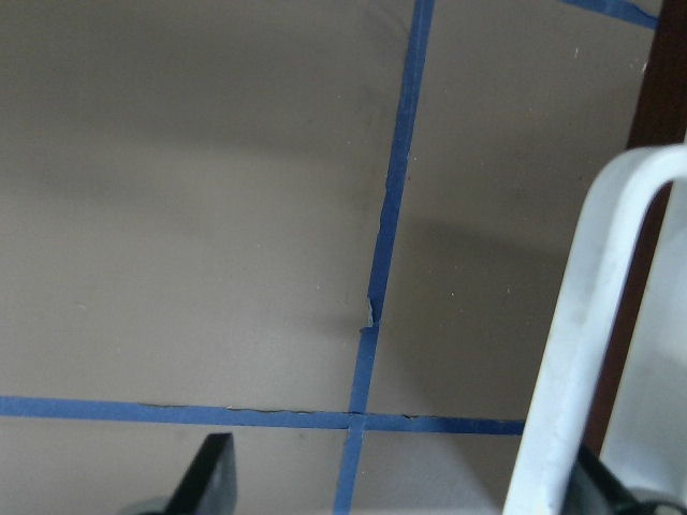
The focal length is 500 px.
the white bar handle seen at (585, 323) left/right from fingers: Right: 52 millimetres.
